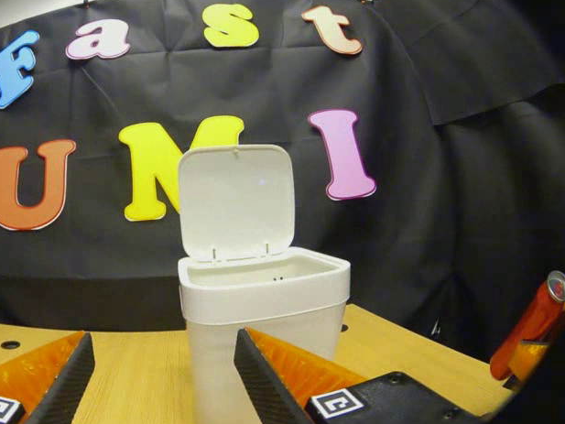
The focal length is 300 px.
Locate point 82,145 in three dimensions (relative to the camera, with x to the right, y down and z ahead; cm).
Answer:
(-49.9, -20.7, 60.7)

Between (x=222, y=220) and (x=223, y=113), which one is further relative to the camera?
(x=223, y=113)

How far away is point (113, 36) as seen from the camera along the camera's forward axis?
0.656m

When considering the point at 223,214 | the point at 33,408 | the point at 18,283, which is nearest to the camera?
the point at 33,408

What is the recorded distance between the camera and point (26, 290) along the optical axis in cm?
49.2

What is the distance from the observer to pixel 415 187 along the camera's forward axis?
0.861m

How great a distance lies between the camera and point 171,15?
73.1cm

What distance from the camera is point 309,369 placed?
0.111 metres

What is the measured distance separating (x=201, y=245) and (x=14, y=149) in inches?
25.11

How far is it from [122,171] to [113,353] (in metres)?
0.502

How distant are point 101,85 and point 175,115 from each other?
0.248 meters

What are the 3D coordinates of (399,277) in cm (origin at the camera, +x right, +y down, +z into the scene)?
(38.0, 21.3, 84.2)

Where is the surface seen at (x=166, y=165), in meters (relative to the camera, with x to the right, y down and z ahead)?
(-0.285, -0.136, 0.680)

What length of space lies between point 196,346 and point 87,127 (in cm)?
69.5

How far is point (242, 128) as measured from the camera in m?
0.774

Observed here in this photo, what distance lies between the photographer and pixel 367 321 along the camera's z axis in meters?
0.683

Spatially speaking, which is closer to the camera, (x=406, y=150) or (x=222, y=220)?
(x=222, y=220)

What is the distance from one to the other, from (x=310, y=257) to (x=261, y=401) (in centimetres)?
30.1

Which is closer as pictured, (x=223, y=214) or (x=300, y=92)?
(x=223, y=214)

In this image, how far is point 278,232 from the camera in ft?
1.530

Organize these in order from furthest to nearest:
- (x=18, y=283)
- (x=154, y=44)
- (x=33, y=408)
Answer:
(x=154, y=44) > (x=18, y=283) > (x=33, y=408)

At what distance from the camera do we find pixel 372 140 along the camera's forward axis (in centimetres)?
85.9

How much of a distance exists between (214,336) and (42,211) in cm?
62.4
